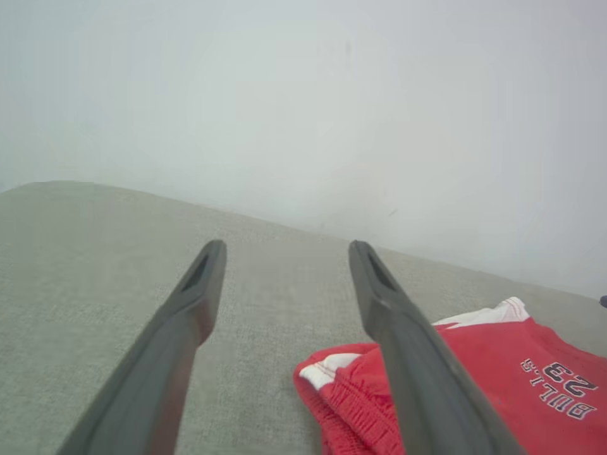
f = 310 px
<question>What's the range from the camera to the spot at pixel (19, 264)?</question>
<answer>~9.2 inches.</answer>
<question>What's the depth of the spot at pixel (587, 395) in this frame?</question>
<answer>~9.7 inches.</answer>
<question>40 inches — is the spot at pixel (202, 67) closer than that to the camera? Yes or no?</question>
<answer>Yes.</answer>
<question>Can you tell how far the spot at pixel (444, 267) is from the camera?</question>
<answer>~18.2 inches.</answer>
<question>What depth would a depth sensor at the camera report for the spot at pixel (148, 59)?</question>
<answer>~18.7 inches.</answer>
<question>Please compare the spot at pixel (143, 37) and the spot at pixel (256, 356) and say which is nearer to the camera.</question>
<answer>The spot at pixel (256, 356).</answer>
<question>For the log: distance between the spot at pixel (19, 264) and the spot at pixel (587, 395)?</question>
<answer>~19.4 inches.</answer>
